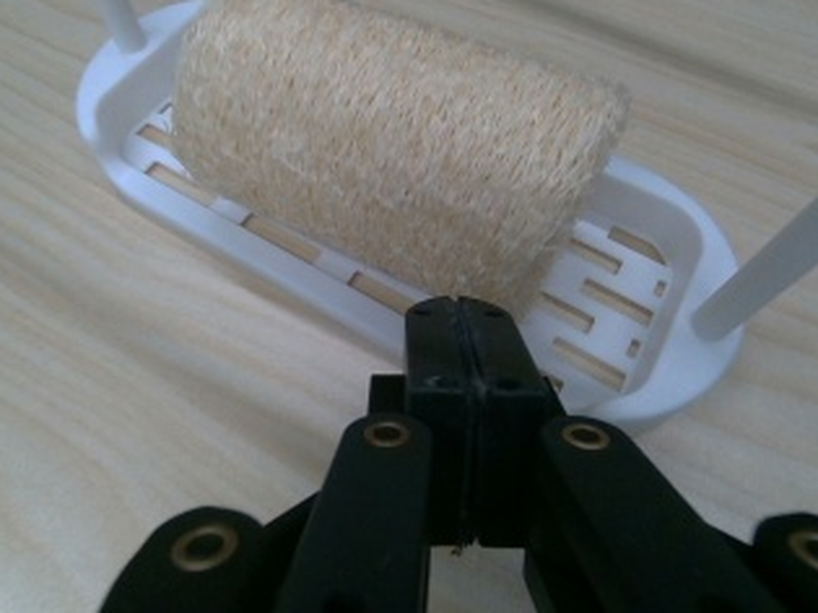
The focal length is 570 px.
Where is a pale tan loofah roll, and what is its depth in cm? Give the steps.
Location: (414, 144)
Opposite edges: (180, 80), (579, 207)
Size in the image = √((579 - 180)² + (207 - 80)²) = 419 px
Actual size ≈ 7.8 cm
Distance from the camera = focal length · actual size / size in the image = 570 · 7.8 / 419 = 10.6 cm
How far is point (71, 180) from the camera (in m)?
0.148
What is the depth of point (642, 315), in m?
0.132
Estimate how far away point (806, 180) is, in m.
0.151
